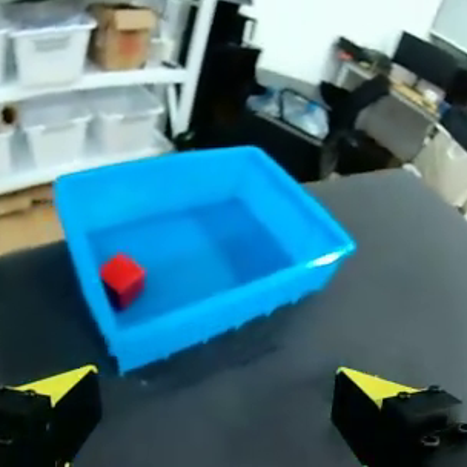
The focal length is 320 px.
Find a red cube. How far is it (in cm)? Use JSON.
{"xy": [122, 280], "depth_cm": 24.6}
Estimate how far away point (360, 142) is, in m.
2.247
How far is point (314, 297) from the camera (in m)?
0.323
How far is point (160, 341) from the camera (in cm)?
21.3
